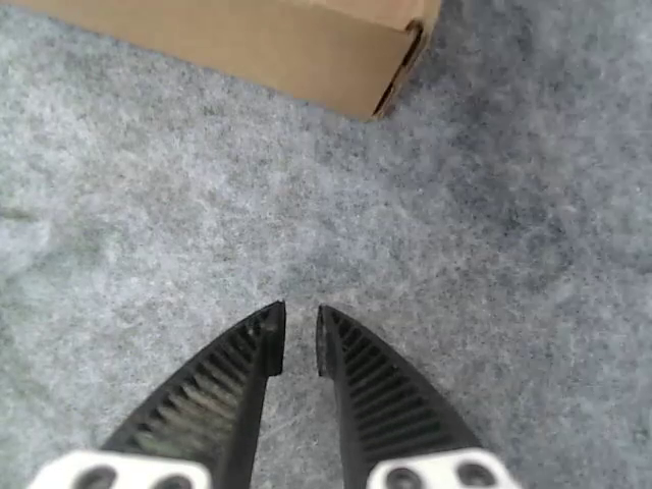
whether the spot at pixel <505, 246> is farther from the viewer than the cardboard box located at <256, 42>
(yes/no)
=> yes
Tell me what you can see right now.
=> I see my empty dark, ribbed gripper fingers over a mottled grey, felt-like surface, with part of a brown cardboard box at the top of the view.
What is the depth value of the spot at pixel <104, 235>?
=> Somewhere near 15.5 cm.
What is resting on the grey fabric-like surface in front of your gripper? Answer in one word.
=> Box
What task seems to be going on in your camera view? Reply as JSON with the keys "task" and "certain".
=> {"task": "unclear; the gripper is empty and near a cardboard box, perhaps approaching it or moving away", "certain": false}
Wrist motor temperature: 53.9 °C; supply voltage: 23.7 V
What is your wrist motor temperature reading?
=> 53.9 °C
